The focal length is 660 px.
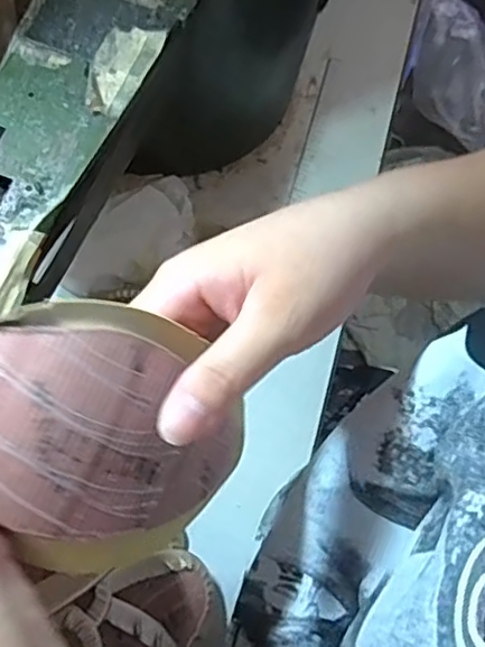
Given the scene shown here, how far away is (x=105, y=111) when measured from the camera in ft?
1.049

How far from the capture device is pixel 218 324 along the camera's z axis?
27.1cm

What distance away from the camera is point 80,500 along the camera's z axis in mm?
238

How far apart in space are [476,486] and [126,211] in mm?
322

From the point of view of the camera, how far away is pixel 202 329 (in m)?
0.269

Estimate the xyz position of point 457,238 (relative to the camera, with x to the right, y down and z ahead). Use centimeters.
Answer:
(9.4, -3.9, 30.9)

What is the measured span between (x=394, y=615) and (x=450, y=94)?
1405 millimetres

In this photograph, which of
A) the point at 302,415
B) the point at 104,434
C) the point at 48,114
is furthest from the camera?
the point at 302,415

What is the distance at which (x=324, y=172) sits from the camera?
0.547 metres

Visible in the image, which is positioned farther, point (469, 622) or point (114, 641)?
point (114, 641)

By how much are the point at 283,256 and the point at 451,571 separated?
0.120 m

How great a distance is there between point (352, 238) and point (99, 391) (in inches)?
4.56

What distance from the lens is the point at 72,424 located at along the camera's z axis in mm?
231

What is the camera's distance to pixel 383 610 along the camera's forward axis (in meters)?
0.261

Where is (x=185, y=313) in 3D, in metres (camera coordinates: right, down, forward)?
(-0.023, -0.004, 0.261)

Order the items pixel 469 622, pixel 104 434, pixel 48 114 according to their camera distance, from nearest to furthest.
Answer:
pixel 469 622 → pixel 104 434 → pixel 48 114

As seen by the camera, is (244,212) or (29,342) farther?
(244,212)

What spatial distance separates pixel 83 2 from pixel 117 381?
220 mm

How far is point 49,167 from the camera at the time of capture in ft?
1.002

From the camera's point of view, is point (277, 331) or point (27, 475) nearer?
point (27, 475)

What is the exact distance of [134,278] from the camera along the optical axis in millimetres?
472

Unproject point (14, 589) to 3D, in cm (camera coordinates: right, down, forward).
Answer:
(-7.5, 8.6, 21.4)

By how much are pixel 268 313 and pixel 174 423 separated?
0.176 feet
